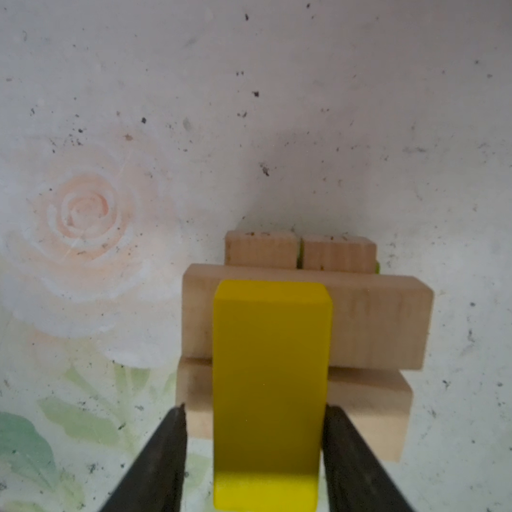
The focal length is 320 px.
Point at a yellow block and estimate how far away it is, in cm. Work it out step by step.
Position in the image: (271, 317)
Endpoints: (213, 394), (325, 399)
Apparent size = √((325 - 213)² + (399 - 394)²) = 112 px
Physical size ≈ 2.9 cm
Depth = focal length · physical size / apparent size = 320 · 2.9 / 112 = 8.3 cm
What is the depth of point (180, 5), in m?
0.136
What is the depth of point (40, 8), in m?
0.138
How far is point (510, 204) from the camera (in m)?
0.147
